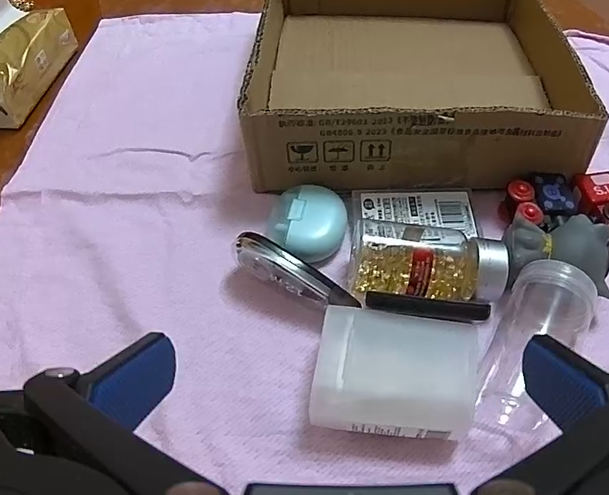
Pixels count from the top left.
<question>Estimate the real-world distance between pixel column 337, row 18 and pixel column 501, row 310.</question>
<answer>About 344 millimetres apart.</answer>
<question>Guess how far pixel column 337, row 18 is from the lens.</question>
<answer>About 506 millimetres.</answer>
<question>Less than 200 millimetres from the camera: is that where pixel column 189, row 98 is?</question>
<answer>no</answer>
<question>Estimate how far from the lens pixel column 581, row 150 is.</question>
<answer>Its depth is about 333 millimetres.</answer>
<question>Which is further off, pixel column 334, row 254 or pixel column 193, row 138?</question>
<answer>Pixel column 193, row 138 is the farther one.</answer>
<question>How far is pixel column 88, row 263 from where the picture was taken?</question>
<answer>Pixel column 88, row 263 sits about 350 millimetres away.</answer>
<question>Work out how far pixel column 193, row 138 is from pixel column 334, row 254.</question>
<answer>Around 159 millimetres, point to point.</answer>
